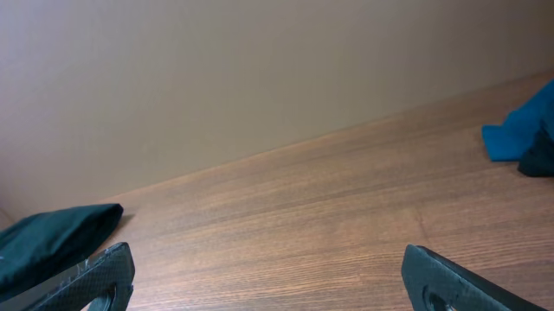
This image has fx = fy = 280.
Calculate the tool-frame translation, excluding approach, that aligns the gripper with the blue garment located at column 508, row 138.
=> Right: 31.2 cm, down: 6.4 cm
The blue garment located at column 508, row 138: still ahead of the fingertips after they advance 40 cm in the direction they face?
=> No
